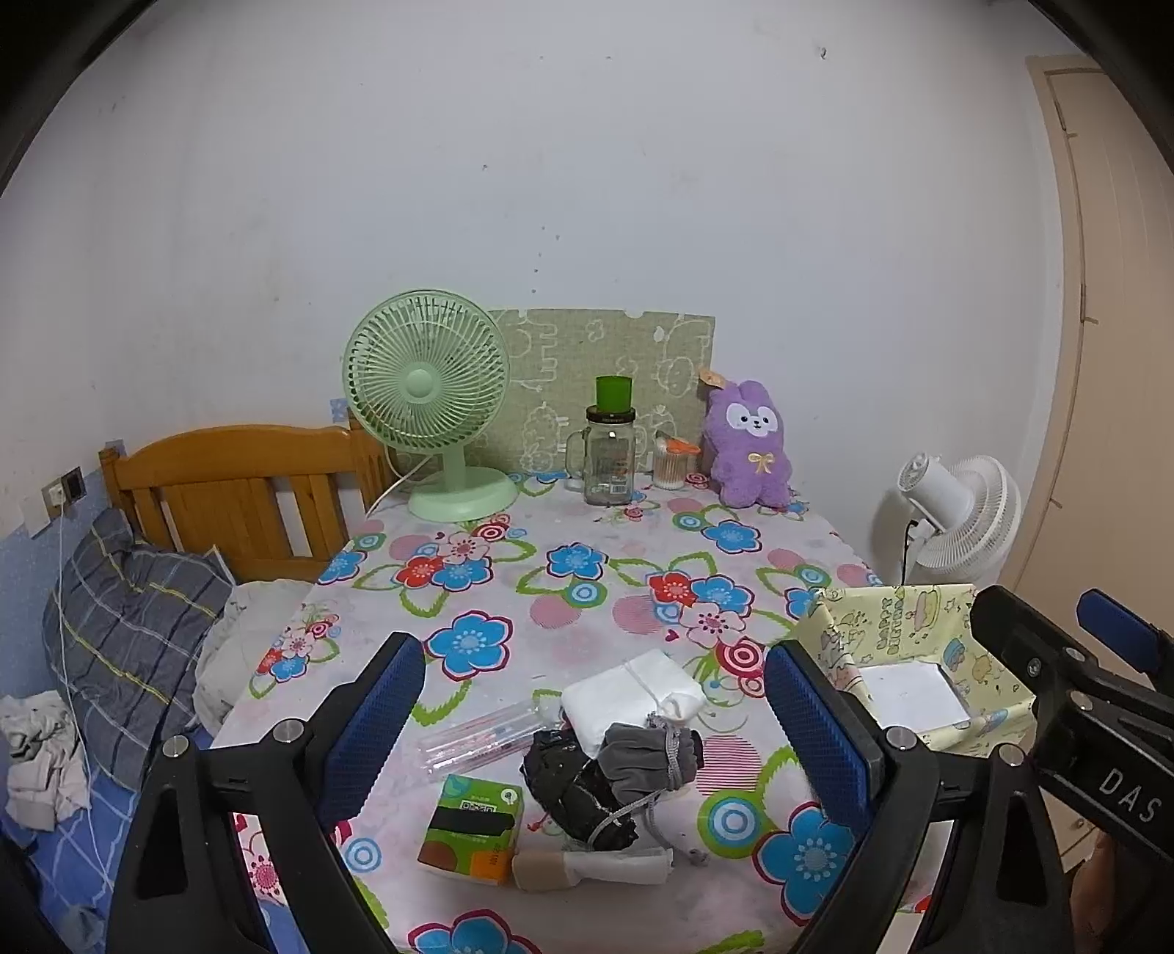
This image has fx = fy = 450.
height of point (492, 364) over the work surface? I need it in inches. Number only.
8.7
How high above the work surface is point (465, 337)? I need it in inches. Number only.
10.2
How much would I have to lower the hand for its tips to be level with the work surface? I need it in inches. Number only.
8.1
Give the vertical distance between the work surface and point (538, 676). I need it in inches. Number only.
0.0
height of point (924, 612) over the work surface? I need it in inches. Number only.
3.0
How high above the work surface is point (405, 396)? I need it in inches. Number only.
7.6
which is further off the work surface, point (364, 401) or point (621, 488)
point (364, 401)
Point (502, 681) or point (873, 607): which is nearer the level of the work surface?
point (502, 681)
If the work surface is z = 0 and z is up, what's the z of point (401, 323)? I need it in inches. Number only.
11.1
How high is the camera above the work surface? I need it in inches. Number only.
11.7
